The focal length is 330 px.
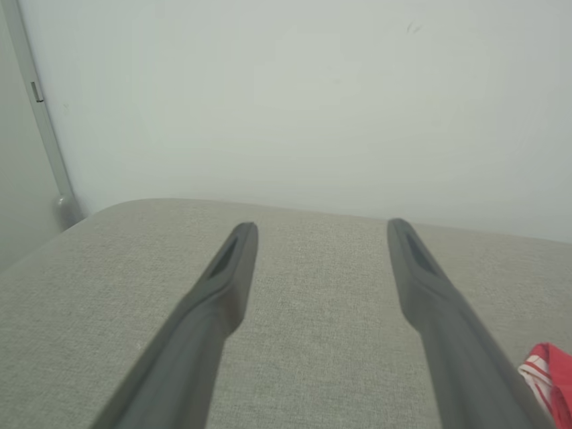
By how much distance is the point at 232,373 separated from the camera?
9.58 inches

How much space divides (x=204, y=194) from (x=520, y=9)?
25.32 inches

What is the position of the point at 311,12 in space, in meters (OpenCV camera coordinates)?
(0.039, -0.319, 0.508)

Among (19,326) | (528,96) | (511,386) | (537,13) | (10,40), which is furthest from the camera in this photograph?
(10,40)

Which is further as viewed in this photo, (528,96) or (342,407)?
(528,96)

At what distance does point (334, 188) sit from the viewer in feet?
2.085

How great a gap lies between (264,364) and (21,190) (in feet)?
2.190

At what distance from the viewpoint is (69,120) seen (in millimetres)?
709

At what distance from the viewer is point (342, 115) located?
0.568m

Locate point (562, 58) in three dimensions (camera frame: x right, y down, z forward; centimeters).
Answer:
(42.9, -24.5, 44.2)

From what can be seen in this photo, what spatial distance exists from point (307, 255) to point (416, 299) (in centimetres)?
29.6

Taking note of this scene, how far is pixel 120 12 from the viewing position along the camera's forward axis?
1.902ft

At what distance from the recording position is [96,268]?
36.2cm

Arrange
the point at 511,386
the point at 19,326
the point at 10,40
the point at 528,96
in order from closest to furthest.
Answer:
the point at 511,386 → the point at 19,326 → the point at 528,96 → the point at 10,40

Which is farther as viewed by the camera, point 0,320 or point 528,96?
point 528,96

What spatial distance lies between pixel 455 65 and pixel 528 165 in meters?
0.226

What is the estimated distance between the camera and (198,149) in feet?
2.196

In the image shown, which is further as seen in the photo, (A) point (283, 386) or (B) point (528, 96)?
(B) point (528, 96)

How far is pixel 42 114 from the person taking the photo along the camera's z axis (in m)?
0.696

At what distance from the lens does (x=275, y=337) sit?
0.884ft

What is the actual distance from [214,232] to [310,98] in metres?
0.297

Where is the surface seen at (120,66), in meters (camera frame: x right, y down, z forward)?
(-0.294, -0.267, 0.626)

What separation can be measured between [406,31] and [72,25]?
571mm
